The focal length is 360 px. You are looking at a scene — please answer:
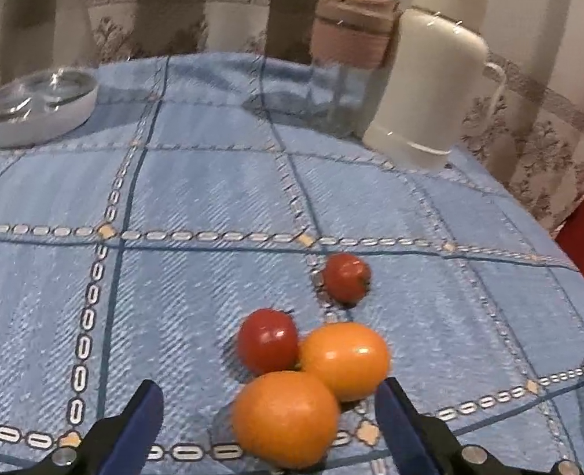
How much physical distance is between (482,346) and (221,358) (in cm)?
16.0

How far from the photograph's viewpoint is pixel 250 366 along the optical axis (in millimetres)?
142

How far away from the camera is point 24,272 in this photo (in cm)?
15.9

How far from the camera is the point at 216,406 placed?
0.442ft

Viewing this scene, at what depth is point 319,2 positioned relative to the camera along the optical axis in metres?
0.326

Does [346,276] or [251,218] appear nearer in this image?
[346,276]

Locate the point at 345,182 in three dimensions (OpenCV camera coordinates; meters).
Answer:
(0.047, -0.048, 0.308)

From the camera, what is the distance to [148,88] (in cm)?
40.3

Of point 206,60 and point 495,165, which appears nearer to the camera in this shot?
point 206,60

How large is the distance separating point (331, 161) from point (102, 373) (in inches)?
10.69

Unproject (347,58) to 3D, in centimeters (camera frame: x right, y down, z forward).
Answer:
(6.1, -19.4, 34.6)

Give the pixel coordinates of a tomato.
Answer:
(267, 340)

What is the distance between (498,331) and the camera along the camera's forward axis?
210 millimetres

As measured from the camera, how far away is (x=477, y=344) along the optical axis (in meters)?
0.195

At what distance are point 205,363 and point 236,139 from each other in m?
0.236

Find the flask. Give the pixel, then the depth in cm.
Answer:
(432, 68), 33.5 cm

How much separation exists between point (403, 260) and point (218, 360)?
0.486 feet

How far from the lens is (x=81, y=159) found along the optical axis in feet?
0.852
